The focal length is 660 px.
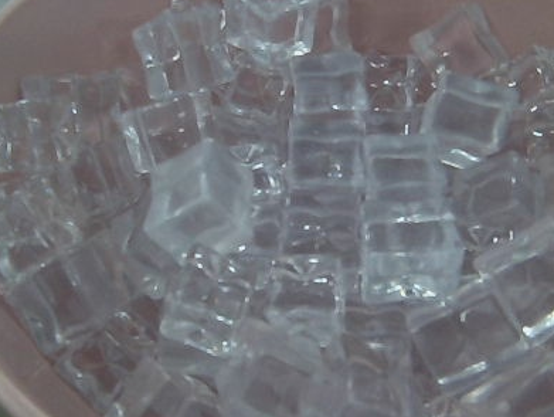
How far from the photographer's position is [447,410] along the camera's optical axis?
0.159m

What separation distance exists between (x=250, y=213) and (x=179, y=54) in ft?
0.210

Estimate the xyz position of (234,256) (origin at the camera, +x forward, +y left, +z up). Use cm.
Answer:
(17.4, 1.1, -1.3)

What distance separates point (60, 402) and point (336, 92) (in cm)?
12.4

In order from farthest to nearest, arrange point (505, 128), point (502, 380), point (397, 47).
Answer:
point (397, 47), point (505, 128), point (502, 380)

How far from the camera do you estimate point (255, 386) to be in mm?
156

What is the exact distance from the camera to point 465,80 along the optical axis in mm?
200

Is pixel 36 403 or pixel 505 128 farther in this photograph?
pixel 505 128

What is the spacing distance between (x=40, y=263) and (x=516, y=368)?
0.117 m

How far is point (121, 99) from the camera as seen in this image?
208mm

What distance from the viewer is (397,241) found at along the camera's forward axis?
0.177 meters

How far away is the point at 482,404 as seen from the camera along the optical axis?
0.513 ft

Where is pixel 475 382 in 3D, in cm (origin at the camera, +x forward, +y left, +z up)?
(16.1, -4.8, -4.2)

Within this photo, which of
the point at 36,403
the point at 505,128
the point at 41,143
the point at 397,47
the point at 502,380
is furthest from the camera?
the point at 397,47

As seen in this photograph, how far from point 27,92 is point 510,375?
0.151 metres

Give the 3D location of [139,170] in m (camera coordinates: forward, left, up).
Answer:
(0.193, 0.040, 0.011)

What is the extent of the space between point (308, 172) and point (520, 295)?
67 millimetres

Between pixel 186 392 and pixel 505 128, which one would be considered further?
pixel 505 128

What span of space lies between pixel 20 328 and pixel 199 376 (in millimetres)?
44

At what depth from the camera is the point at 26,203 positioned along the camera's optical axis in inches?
6.35

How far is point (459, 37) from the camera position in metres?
0.224

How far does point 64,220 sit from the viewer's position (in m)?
0.170

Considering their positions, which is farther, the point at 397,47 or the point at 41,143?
the point at 397,47
